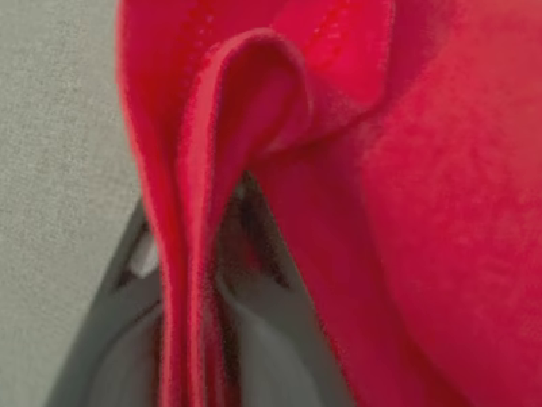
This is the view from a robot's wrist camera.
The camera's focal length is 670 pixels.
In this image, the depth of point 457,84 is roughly 16.6 cm.
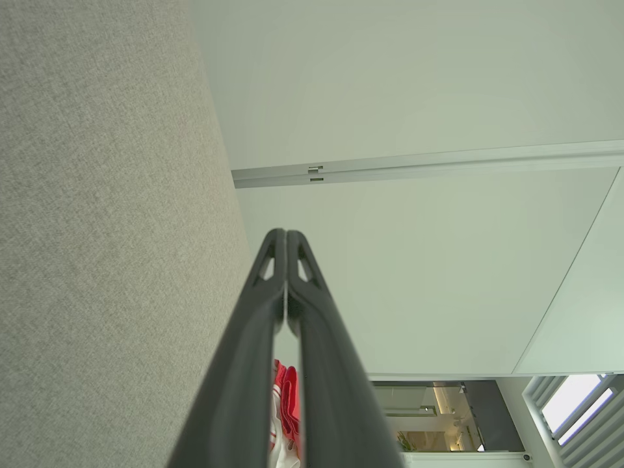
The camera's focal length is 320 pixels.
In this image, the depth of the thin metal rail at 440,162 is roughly 77.3 cm.
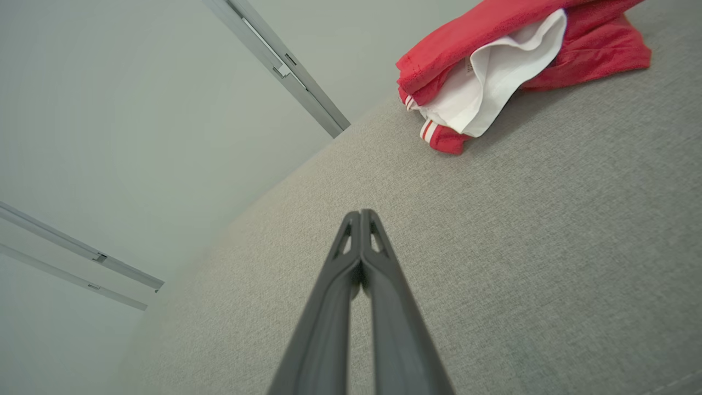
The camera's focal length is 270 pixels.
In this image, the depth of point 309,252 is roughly 30.1 cm.
